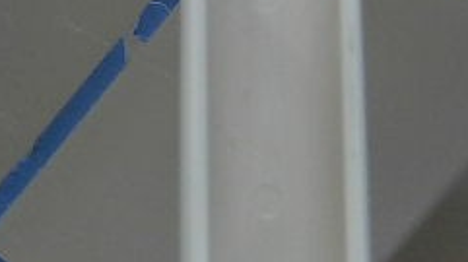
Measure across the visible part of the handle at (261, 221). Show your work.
Actual size ≈ 3.1 cm
Endpoints: (184, 222), (366, 220)
Size in pixels = √((366 - 184)² + (222 - 220)²) = 182 px
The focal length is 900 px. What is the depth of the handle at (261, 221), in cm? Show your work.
Depth = focal length × actual size / size in pixels = 900 × 3.1 / 182 = 15.3 cm
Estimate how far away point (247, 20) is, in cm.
15.9
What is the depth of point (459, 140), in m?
0.42
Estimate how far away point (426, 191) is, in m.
0.42
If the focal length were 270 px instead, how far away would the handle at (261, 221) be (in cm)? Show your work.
Depth = focal length × actual size / size in pixels = 270 × 3.1 / 182 = 4.6 cm
